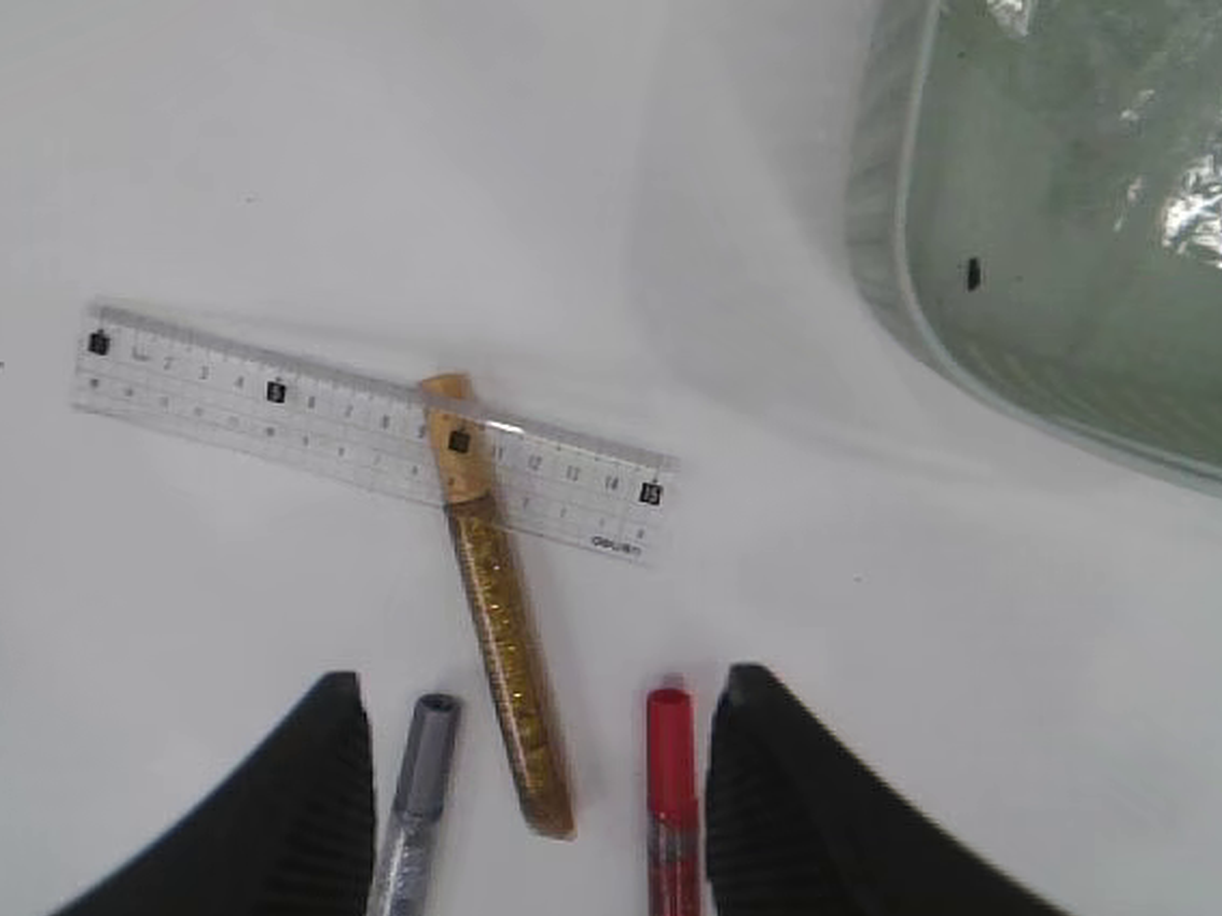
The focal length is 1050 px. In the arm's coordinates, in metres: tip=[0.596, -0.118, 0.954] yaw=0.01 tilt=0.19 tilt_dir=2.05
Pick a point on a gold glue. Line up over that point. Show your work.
Gold glue: pixel (503, 626)
Going straight down, the gripper lands at: (579, 417)
Offset right in the image ≈ -0.019 m
Offset up in the image ≈ -0.053 m
Image right, in the arm's axes = (cos(yaw), sin(yaw)) = (cos(0.01), sin(0.01)) = (1.000, 0.010)
Image up, in the arm's axes = (-sin(yaw), cos(yaw)) = (-0.010, 1.000)
Move = offset right × image right + offset up × image up = -0.019 × (1.000, 0.010) + (-0.053) × (-0.010, 1.000) = (-0.018, -0.053) m
Goal = tip + move = (0.596, -0.118) + (-0.018, -0.053) = (0.578, -0.171) m
Length of the move = √((-0.018)² + (-0.053)²) = 0.056 m
Already lined up (within 0.02 m)? 0.056 ≥ 0.02, so no
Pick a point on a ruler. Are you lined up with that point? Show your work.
Ruler: pixel (373, 432)
Going straight down, the gripper lands at: (579, 417)
Offset right in the image ≈ -0.054 m
Offset up in the image ≈ -0.004 m
Image right, in the arm's axes = (cos(yaw), sin(yaw)) = (cos(0.01), sin(0.01)) = (1.000, 0.010)
Image up, in the arm's axes = (-sin(yaw), cos(yaw)) = (-0.010, 1.000)
Move = offset right × image right + offset up × image up = -0.054 × (1.000, 0.010) + (-0.004) × (-0.010, 1.000) = (-0.054, -0.005) m
Goal = tip + move = (0.596, -0.118) + (-0.054, -0.005) = (0.542, -0.123) m
Length of the move = √((-0.054)² + (-0.005)²) = 0.054 m
Lined up (within 0.02 m)? 0.054 ≥ 0.02, so no
